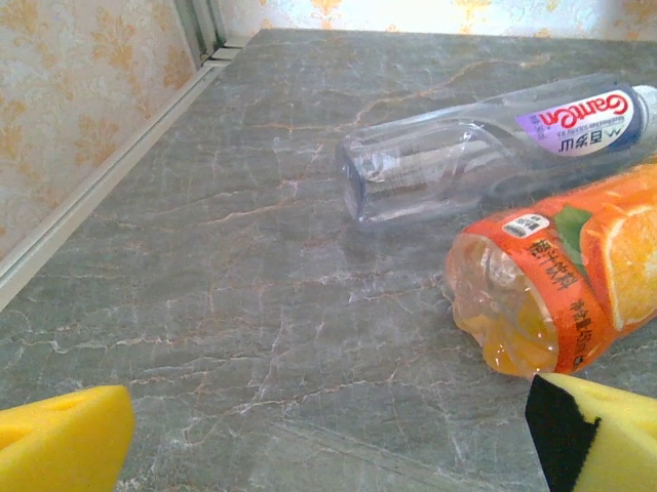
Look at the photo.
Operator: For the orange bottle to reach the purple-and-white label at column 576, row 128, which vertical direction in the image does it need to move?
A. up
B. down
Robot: A
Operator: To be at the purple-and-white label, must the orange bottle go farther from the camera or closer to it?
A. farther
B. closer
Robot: A
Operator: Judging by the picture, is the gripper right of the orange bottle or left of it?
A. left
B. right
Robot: A
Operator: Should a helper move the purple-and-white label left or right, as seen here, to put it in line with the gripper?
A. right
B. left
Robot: B
